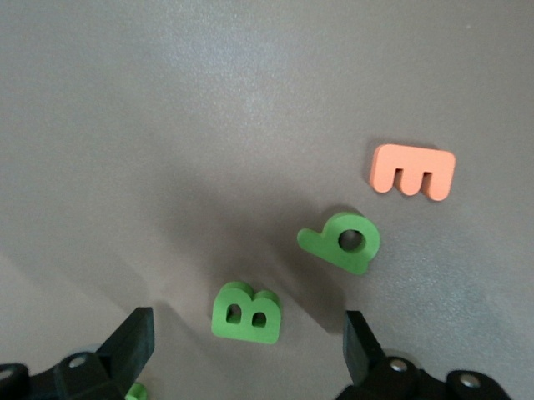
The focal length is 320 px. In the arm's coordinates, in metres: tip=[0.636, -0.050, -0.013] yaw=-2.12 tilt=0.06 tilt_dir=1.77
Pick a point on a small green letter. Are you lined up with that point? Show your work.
Small green letter: pixel (245, 316)
Going straight down, the gripper lands at: (249, 325)
Gap right in the image ≈ 0.000 m
Gap up in the image ≈ 0.013 m
Image right, in the arm's axes = (cos(yaw), sin(yaw)) = (cos(-2.12), sin(-2.12)) = (-0.522, -0.853)
Image up, in the arm's axes = (-sin(yaw), cos(yaw)) = (0.853, -0.522)
Move = gap right · image right + gap up · image up = 0.000 · (-0.522, -0.853) + 0.013 · (0.853, -0.522) = (0.011, -0.007) m
Goal = tip + move = (0.636, -0.050) + (0.011, -0.007) = (0.647, -0.057) m
Distance to move = √(0.011² + (-0.007)²) = 0.013 m
Lined up (within 0.02 m)? 0.013 < 0.02, so yes
